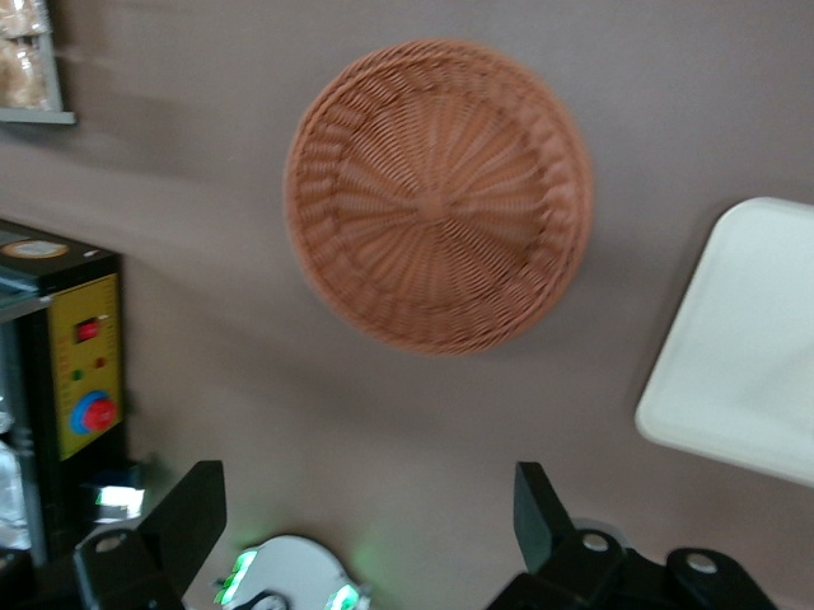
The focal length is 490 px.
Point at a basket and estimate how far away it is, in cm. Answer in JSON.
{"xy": [439, 193], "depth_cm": 50.0}
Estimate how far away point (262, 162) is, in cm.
54.3
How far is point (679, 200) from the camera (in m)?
0.461
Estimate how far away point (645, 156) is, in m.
0.456
